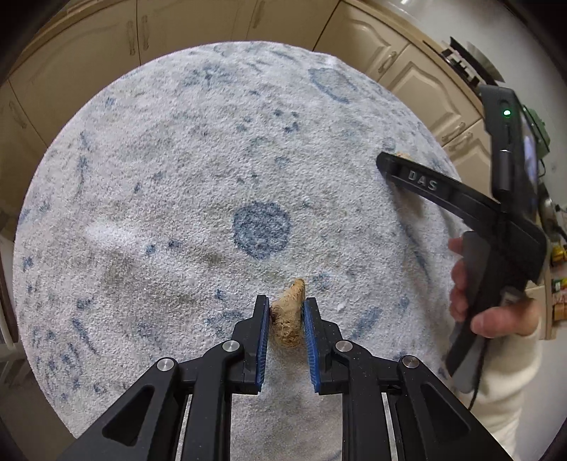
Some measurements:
The camera's distance to the round rug at (177,184) comes out to 132 millimeters.
From the lens, the spot at pixel (469,283) is about 115 millimeters away.
distance from the round rug at (177,184) to the tan crumpled scrap at (289,321) is roughly 112 millimeters
When the tan crumpled scrap at (289,321) and the spot at pixel (204,104) are compared by camera distance, the farther is the spot at pixel (204,104).
The estimated depth of the spot at pixel (323,162) from the camera is 170 millimeters.
Seen from the camera, the spot at pixel (270,210) lies at a depth of 147 millimeters.
